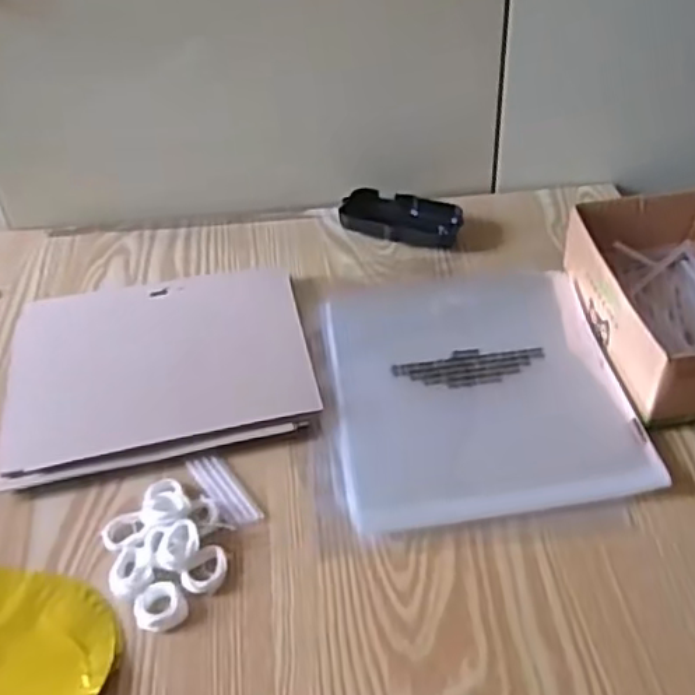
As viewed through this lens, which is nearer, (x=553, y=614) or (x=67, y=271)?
(x=553, y=614)

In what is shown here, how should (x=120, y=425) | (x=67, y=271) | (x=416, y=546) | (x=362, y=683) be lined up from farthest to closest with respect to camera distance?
(x=67, y=271) → (x=120, y=425) → (x=416, y=546) → (x=362, y=683)

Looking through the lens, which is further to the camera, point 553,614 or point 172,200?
point 172,200

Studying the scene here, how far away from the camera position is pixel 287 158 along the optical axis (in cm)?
78.4

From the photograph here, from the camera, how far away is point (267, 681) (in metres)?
0.44

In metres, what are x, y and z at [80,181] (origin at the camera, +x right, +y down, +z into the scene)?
(-0.241, -0.152, 0.717)

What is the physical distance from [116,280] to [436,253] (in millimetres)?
283

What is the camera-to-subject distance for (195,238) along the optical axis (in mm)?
735

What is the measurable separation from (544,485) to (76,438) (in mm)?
316

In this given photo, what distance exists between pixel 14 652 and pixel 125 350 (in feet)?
0.74

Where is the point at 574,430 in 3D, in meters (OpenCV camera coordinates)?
(0.159, 0.057, 0.545)

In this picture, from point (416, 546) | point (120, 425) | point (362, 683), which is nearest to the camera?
point (362, 683)

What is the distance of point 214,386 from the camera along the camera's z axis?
0.59m

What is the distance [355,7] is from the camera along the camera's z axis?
733 millimetres

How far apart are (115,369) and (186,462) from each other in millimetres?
99

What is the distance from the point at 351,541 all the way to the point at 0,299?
1.260 ft

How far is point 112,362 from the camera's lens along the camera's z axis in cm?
60.3

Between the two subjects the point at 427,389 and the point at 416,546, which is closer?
the point at 416,546

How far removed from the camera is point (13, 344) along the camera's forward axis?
2.076ft

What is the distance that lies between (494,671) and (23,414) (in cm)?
35.7

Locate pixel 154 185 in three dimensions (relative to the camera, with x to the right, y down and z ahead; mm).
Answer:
(-181, -154, 742)

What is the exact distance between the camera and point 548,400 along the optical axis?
1.850 ft

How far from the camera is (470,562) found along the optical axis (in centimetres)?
48.4
